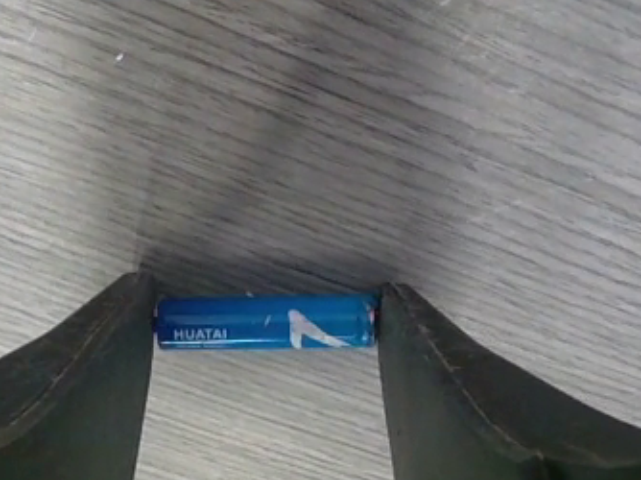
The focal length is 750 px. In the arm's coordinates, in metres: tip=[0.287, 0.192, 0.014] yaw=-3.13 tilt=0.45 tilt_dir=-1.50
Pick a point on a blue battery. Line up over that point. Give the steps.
Blue battery: pixel (298, 321)
Going straight down, the gripper lands at: (263, 291)
Gap right in the image ≈ 0.007 m
Gap up in the image ≈ -0.003 m
Image right, in the arm's axes = (cos(yaw), sin(yaw)) = (cos(-3.13), sin(-3.13)) = (-1.000, -0.012)
Image up, in the arm's axes = (-sin(yaw), cos(yaw)) = (0.012, -1.000)
Move = gap right · image right + gap up · image up = 0.007 · (-1.000, -0.012) + (-0.003) · (0.012, -1.000) = (-0.007, 0.003) m
Goal = tip + move = (0.287, 0.192) + (-0.007, 0.003) = (0.280, 0.195) m
Length of the move = √((-0.007)² + 0.003²) = 0.008 m
Lined up before moving (within 0.02 m)? 0.008 < 0.02, so yes
